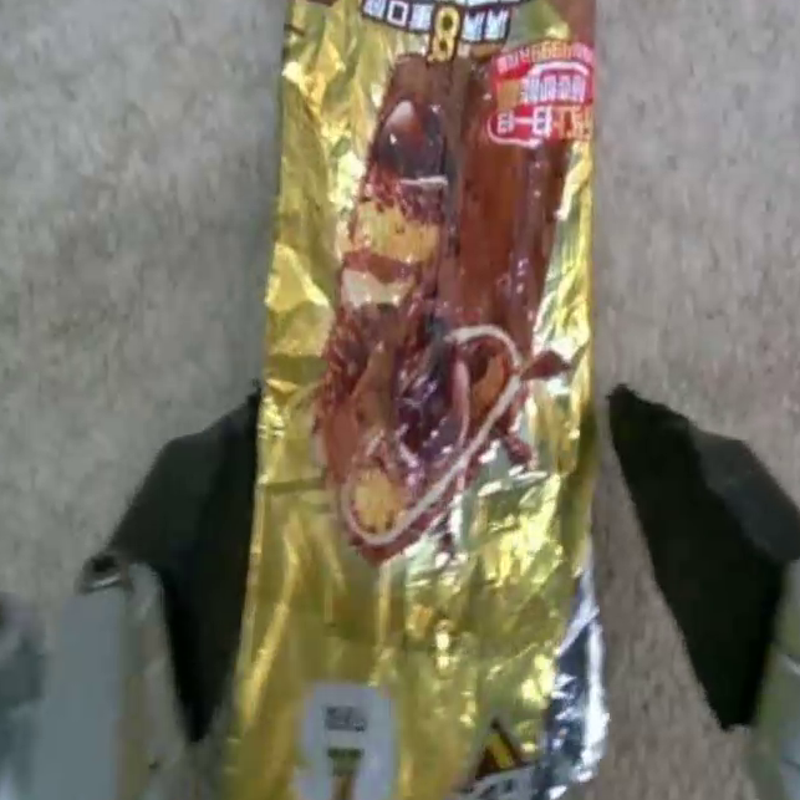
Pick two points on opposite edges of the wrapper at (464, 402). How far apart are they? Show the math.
Real size: about 6.5 cm
Edges: (263, 402), (595, 402)
Size in pixels = 595 - 263 = 332 px
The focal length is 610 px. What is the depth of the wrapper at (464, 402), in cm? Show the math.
Depth = focal length * real size / size in pixels = 610 * 6.5 / 332 = 11.9 cm
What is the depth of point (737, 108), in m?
0.158
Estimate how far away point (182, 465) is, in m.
0.099
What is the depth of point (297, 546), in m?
0.110
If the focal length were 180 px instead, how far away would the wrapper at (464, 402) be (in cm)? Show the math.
Depth = focal length * real size / size in pixels = 180 * 6.5 / 332 = 3.5 cm
